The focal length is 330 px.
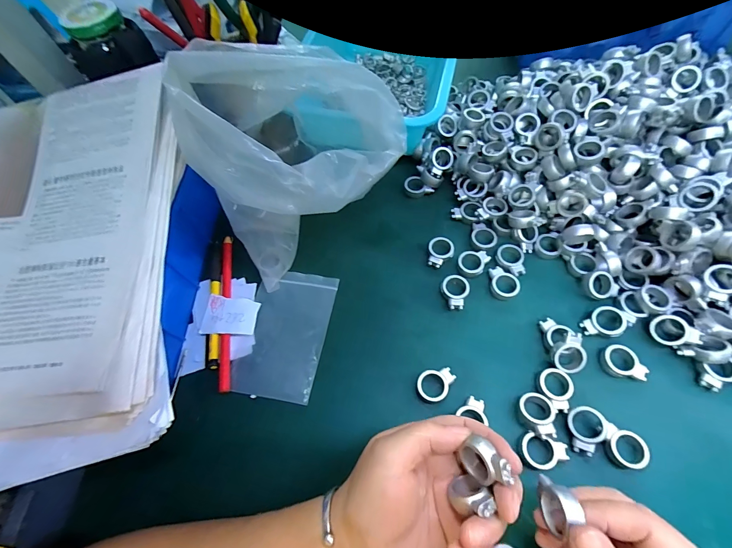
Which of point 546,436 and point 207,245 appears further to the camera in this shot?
point 207,245

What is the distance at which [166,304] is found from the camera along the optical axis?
302 millimetres

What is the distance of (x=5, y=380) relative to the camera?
0.720 feet

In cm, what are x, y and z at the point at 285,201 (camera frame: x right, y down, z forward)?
(-5.8, -5.3, 24.0)

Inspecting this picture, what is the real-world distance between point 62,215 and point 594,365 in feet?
1.481

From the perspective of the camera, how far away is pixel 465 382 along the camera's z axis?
28.4 cm

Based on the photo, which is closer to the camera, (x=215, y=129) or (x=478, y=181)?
(x=215, y=129)

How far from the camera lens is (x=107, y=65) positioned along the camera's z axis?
309 mm

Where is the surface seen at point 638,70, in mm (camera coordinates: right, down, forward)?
(282, -211, 342)

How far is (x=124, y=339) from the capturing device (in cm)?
20.6

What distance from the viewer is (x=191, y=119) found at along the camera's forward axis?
0.223 m

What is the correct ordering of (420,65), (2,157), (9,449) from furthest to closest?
(420,65) > (2,157) > (9,449)

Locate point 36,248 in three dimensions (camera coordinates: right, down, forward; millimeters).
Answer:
(-254, -20, 254)

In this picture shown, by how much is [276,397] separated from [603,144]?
0.390 m

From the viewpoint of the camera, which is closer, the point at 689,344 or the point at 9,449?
the point at 9,449

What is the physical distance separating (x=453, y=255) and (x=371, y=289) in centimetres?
9.1

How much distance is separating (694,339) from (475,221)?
208 mm

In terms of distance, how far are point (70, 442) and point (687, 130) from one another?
581mm

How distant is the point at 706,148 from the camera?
1.053ft

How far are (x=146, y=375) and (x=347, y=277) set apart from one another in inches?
7.56

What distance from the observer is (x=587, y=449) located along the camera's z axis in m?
0.251

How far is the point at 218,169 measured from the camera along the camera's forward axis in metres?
0.249

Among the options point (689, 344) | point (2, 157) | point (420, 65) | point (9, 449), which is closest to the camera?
point (9, 449)
